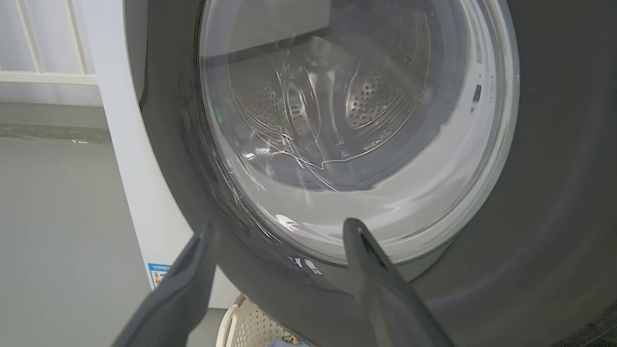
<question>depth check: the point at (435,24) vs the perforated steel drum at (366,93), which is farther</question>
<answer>The perforated steel drum at (366,93)</answer>
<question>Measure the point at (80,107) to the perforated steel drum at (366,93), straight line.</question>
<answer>1268 mm</answer>
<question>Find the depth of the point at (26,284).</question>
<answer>577 mm</answer>
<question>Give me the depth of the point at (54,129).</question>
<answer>1063 mm</answer>
